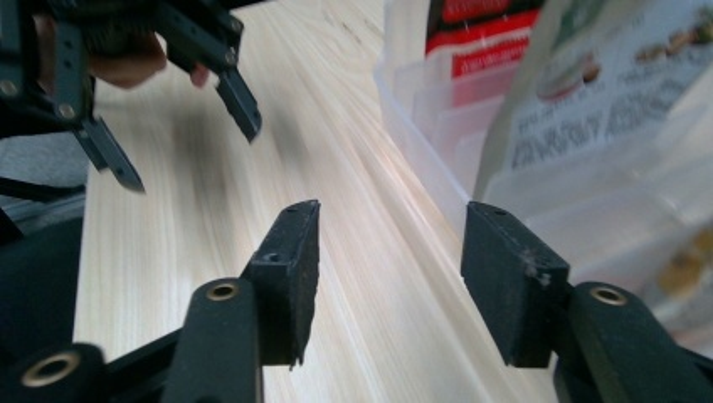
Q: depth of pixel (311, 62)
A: Around 358 millimetres
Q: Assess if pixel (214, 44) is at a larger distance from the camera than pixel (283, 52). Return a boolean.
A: False
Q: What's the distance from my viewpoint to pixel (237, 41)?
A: Around 219 millimetres
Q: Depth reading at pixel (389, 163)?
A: Around 263 millimetres
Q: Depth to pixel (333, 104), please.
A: Around 312 millimetres
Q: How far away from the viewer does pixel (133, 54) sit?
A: Around 225 millimetres
